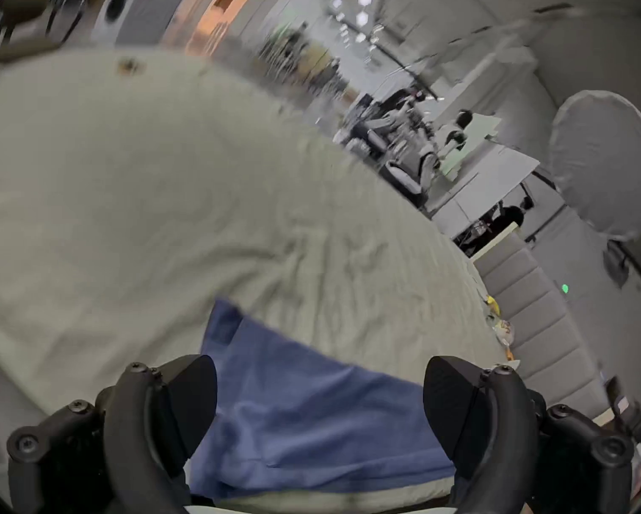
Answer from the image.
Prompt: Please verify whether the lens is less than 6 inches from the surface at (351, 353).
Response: no

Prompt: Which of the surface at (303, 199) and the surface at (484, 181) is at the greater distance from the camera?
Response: the surface at (484, 181)

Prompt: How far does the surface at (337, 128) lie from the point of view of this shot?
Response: roughly 143.8 inches

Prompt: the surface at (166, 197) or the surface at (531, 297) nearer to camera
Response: the surface at (166, 197)

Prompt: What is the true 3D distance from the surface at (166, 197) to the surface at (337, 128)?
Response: roughly 158.3 inches

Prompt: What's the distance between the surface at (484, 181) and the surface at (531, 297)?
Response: roughly 103.9 inches

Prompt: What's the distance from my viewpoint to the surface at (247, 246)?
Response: roughly 11.2 inches

